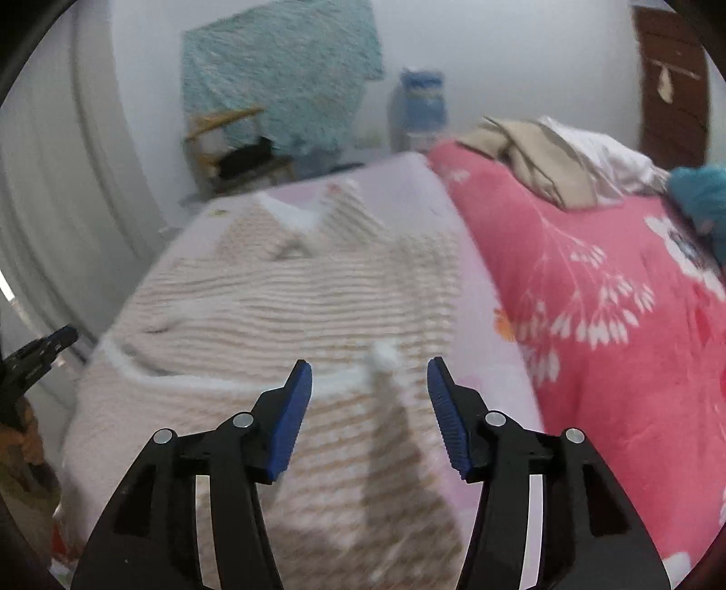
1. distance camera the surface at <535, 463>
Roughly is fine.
6 cm
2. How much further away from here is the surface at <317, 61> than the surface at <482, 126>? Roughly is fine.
71 cm
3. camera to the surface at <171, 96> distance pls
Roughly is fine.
109 cm
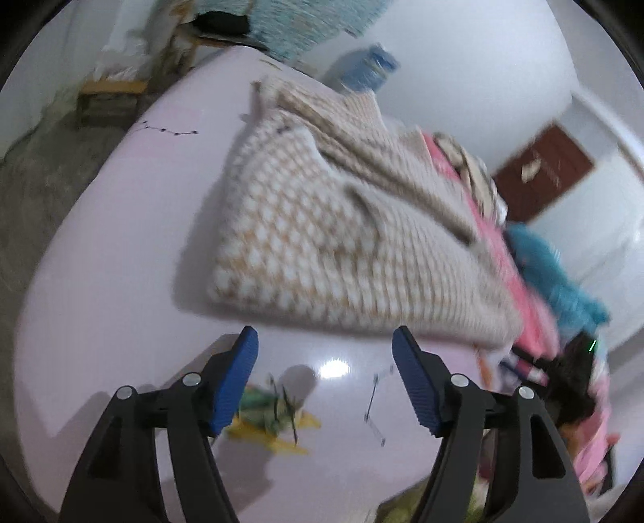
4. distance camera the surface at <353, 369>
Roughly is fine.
15 cm
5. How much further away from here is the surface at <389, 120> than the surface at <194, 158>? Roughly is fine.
34 cm
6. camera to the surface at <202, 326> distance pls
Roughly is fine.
12 cm
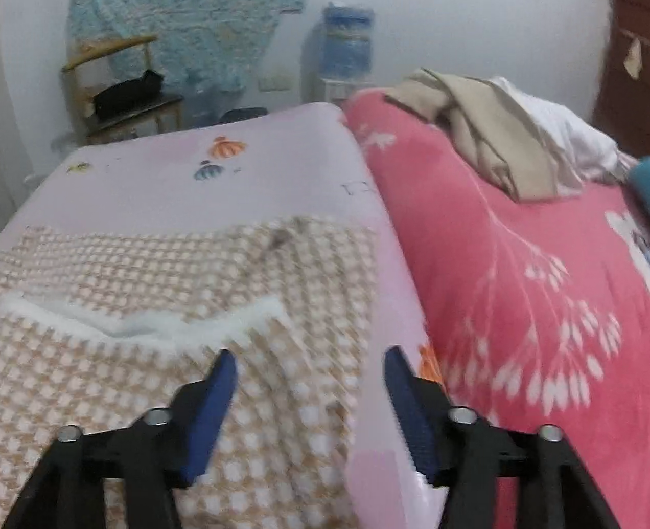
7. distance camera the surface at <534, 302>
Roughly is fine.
19 cm
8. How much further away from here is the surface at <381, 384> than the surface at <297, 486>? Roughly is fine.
6 cm
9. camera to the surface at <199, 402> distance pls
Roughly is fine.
7 cm
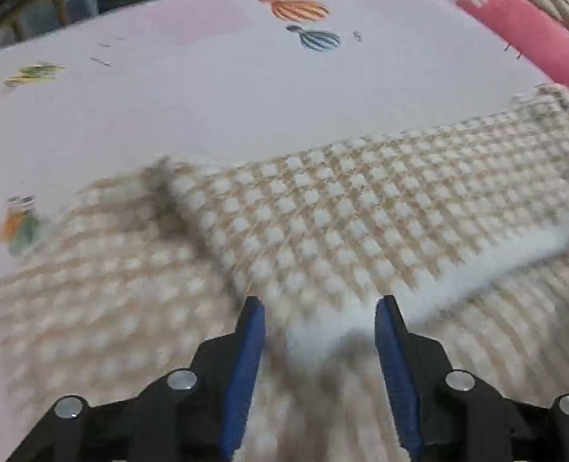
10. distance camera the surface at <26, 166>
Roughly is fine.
23 cm
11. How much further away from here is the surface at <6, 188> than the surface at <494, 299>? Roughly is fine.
7 cm
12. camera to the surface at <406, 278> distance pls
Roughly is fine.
15 cm
